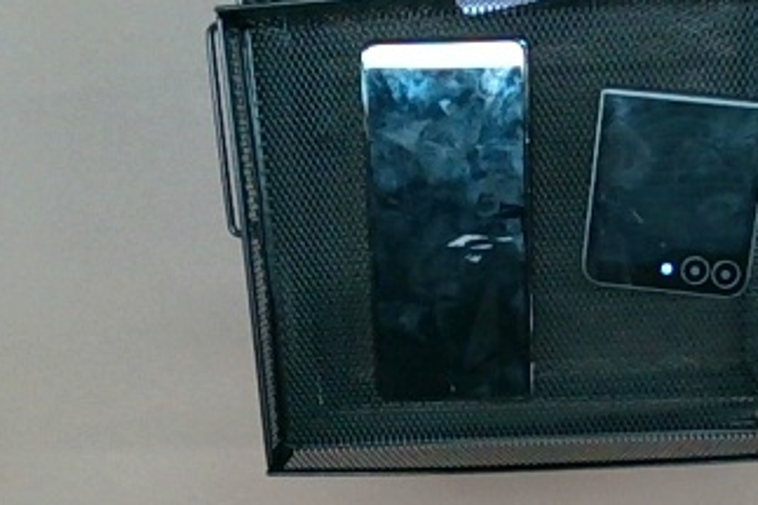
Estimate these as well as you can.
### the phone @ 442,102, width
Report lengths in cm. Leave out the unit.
6.7

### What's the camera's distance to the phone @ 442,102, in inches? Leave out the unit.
15.1

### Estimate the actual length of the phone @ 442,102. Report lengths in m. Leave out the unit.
0.153

